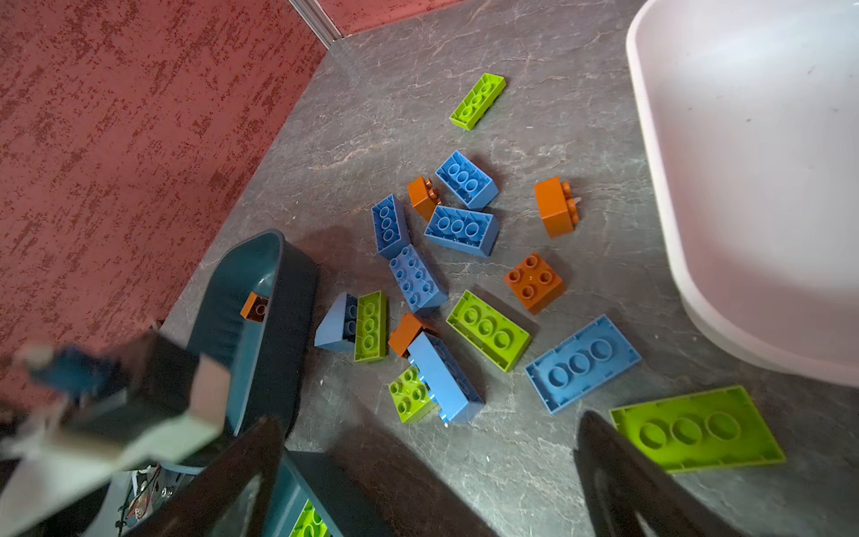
1. gap between jaw tips and the green brick @ x=699, y=431? Reply in plain English.
Around 16.0 cm to the green brick @ x=699, y=431.
2. gap between jaw tips and the blue brick @ x=595, y=355? Reply in plain English.
Around 15.2 cm to the blue brick @ x=595, y=355.
3. gap between jaw tips and the white tub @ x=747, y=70? Reply in plain English.
Around 31.4 cm to the white tub.
